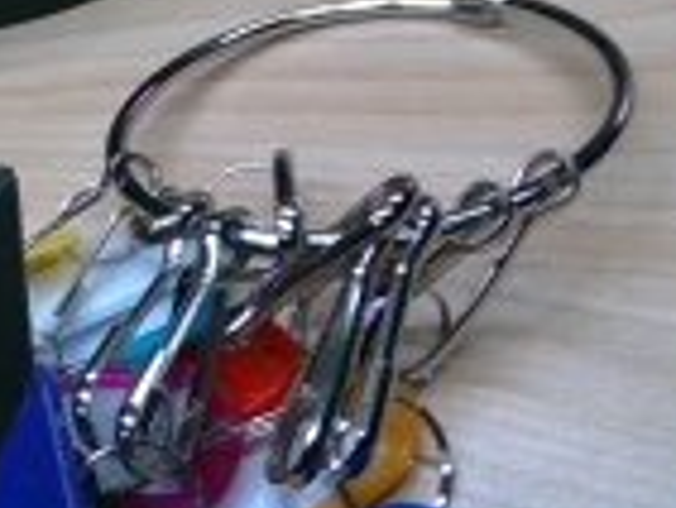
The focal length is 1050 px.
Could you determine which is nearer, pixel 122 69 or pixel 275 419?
pixel 275 419

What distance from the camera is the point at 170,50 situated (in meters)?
0.215

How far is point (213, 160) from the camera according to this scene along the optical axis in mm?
189

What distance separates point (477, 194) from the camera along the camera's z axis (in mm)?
140

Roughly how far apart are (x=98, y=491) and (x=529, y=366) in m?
0.061

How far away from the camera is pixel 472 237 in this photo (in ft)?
0.455

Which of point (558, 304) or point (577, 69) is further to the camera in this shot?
point (577, 69)

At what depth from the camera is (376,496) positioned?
135mm

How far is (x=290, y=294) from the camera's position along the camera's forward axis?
0.144 meters

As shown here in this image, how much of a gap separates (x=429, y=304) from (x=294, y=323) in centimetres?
2.0

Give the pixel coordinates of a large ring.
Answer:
(371, 74)

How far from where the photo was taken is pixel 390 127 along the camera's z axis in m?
0.186

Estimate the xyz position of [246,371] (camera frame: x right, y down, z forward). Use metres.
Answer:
(-0.013, 0.016, 0.146)

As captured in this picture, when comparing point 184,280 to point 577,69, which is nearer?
point 184,280

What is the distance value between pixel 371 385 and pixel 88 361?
40mm

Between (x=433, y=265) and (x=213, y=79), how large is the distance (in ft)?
0.264

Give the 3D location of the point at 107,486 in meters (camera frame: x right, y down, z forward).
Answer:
(-0.030, 0.030, 0.134)

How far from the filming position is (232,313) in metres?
0.146
